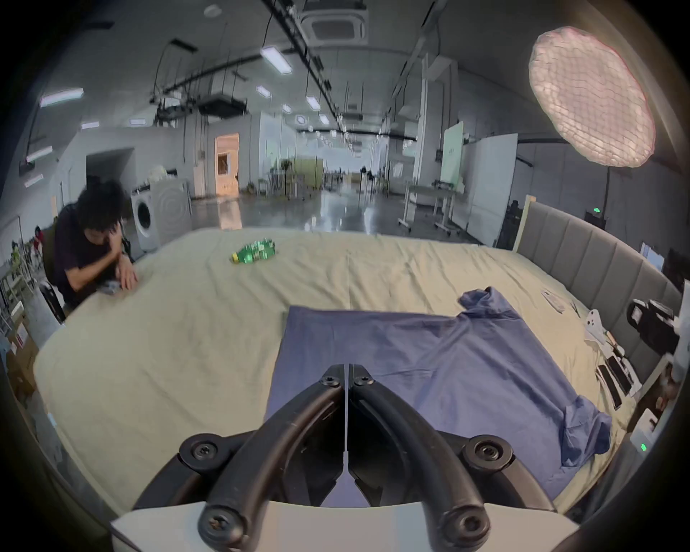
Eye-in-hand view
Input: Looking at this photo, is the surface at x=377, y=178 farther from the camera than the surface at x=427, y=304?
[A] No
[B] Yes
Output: [B]
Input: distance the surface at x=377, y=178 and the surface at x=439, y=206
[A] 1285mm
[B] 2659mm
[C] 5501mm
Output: [B]
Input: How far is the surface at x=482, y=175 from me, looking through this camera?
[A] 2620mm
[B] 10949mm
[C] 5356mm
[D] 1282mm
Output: [A]
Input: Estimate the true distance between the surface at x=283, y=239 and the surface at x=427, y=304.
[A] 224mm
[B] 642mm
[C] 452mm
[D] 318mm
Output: [B]
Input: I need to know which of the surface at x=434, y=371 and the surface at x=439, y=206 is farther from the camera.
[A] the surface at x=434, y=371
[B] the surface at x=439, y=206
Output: [B]
